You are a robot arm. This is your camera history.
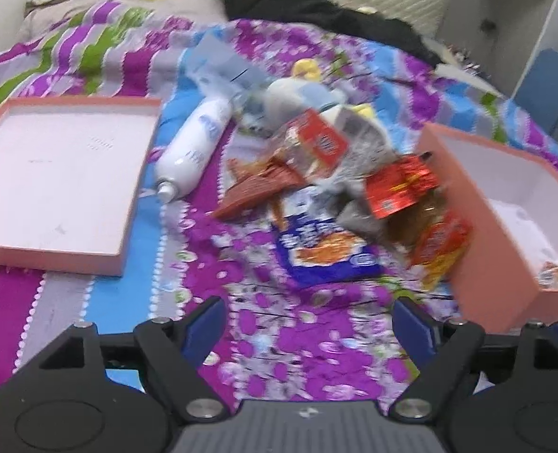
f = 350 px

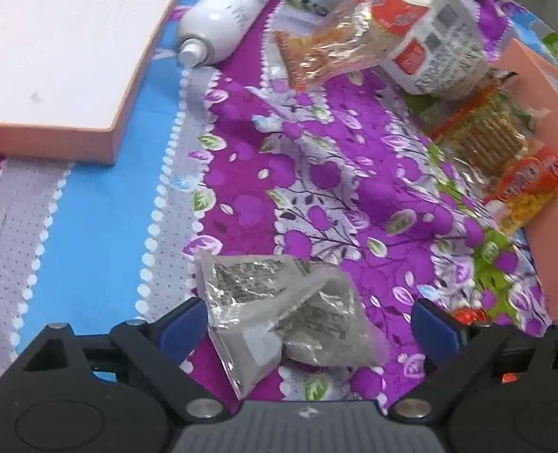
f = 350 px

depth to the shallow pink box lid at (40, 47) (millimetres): 245
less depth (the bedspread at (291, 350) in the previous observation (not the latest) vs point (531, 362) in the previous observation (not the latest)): point (531, 362) in the previous observation (not the latest)
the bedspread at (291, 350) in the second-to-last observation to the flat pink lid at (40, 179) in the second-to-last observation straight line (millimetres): 385
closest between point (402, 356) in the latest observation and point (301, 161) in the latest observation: point (402, 356) in the latest observation
